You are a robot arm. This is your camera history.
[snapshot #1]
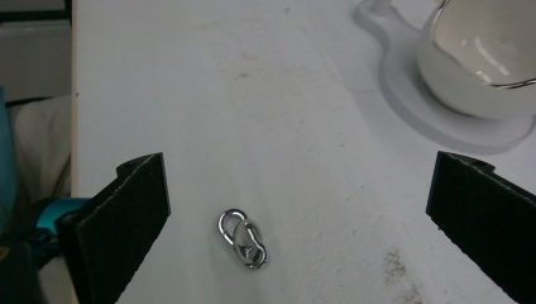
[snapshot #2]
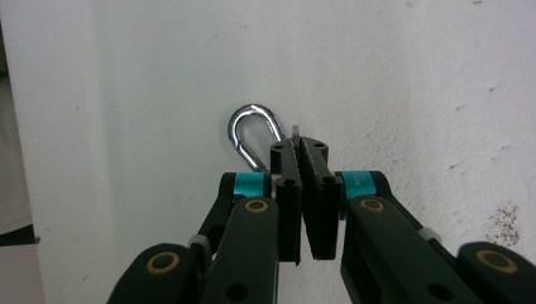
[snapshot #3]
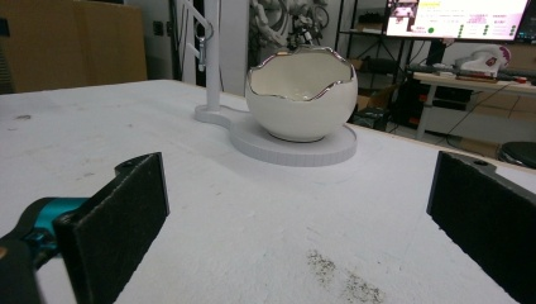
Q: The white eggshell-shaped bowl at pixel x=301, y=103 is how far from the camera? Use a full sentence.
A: The camera depth at the white eggshell-shaped bowl at pixel x=301, y=103 is 284 mm.
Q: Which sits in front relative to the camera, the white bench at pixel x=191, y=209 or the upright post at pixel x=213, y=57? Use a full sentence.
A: Out of the white bench at pixel x=191, y=209 and the upright post at pixel x=213, y=57, closest to the camera is the white bench.
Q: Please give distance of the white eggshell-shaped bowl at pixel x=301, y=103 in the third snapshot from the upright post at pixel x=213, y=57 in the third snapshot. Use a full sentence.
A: The Euclidean distance from the white eggshell-shaped bowl at pixel x=301, y=103 in the third snapshot to the upright post at pixel x=213, y=57 in the third snapshot measures 191 mm.
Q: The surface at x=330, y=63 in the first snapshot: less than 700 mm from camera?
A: yes
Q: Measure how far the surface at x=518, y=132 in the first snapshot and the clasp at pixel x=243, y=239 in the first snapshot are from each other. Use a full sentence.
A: Between the surface at x=518, y=132 in the first snapshot and the clasp at pixel x=243, y=239 in the first snapshot, the distance is 292 mm.
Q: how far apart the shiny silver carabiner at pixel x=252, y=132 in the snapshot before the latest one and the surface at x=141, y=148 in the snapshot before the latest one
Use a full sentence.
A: The estimated distance from the surface at x=141, y=148 in the snapshot before the latest one to the shiny silver carabiner at pixel x=252, y=132 in the snapshot before the latest one is 53 mm.
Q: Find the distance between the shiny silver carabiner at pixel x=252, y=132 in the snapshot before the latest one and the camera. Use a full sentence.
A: The camera is separated from the shiny silver carabiner at pixel x=252, y=132 in the snapshot before the latest one by 130 mm.
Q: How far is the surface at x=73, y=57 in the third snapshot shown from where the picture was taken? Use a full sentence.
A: The estimated depth of the surface at x=73, y=57 in the third snapshot shown from the camera is 1446 mm.
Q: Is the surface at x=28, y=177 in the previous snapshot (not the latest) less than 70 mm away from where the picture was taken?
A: no
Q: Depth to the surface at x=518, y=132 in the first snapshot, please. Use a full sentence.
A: The distance from the camera to the surface at x=518, y=132 in the first snapshot is 274 mm.
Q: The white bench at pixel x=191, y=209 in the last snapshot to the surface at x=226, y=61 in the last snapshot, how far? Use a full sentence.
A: The direct distance between the white bench at pixel x=191, y=209 in the last snapshot and the surface at x=226, y=61 in the last snapshot works out to 2085 mm.
